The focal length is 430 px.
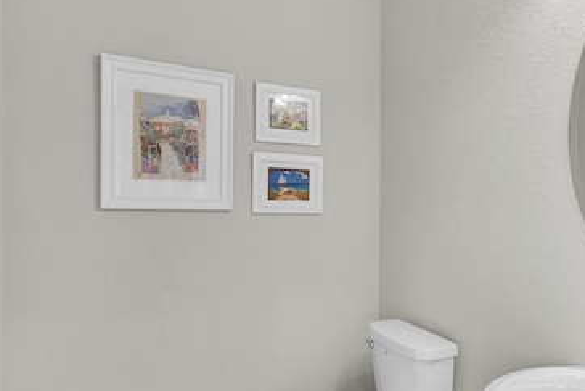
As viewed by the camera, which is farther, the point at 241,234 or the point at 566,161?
the point at 241,234

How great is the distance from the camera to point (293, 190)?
2.01 meters

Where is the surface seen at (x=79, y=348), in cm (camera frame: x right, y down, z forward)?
(-78, 58, 173)

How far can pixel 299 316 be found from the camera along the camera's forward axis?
2005 mm

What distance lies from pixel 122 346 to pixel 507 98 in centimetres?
172

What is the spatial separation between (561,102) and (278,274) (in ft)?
4.41

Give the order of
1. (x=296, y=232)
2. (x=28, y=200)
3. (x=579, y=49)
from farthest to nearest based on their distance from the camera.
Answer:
(x=296, y=232)
(x=28, y=200)
(x=579, y=49)

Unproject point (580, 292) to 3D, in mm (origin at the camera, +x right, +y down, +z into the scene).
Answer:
(823, 274, 1082)

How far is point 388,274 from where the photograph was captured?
2.08m

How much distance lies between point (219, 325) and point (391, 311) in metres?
0.81

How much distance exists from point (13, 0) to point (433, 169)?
1655mm

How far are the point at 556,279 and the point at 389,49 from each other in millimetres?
1416

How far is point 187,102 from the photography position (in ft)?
6.12

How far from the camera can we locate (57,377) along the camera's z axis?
170cm

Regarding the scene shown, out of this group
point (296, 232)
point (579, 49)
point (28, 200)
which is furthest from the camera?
point (296, 232)

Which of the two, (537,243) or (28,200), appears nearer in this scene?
(537,243)

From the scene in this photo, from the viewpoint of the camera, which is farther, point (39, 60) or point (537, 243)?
point (39, 60)

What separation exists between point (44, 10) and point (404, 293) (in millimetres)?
1808

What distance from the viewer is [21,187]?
1.69 meters

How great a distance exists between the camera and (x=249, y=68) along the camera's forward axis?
6.49 ft

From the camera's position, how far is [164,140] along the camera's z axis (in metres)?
1.84

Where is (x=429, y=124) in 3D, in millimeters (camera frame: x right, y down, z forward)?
(613, -309, 1809)

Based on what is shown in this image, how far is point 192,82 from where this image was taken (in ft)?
6.15
